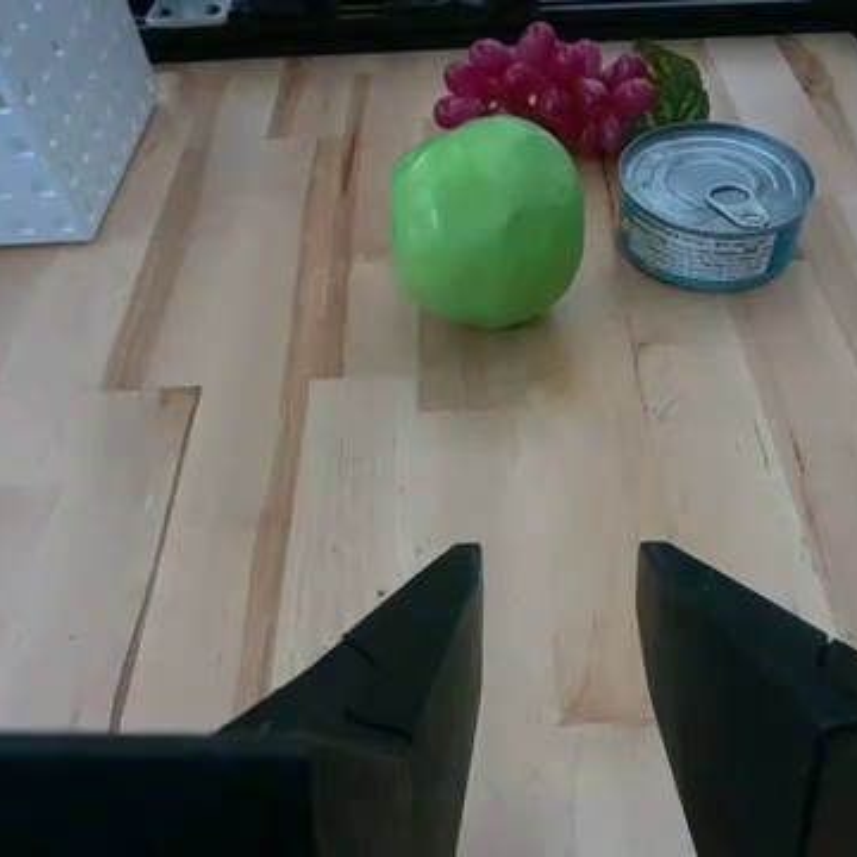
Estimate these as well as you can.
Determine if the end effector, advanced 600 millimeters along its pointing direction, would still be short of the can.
no

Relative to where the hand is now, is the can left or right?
right

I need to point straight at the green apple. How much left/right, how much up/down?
left: 15 millimeters / up: 47 millimeters

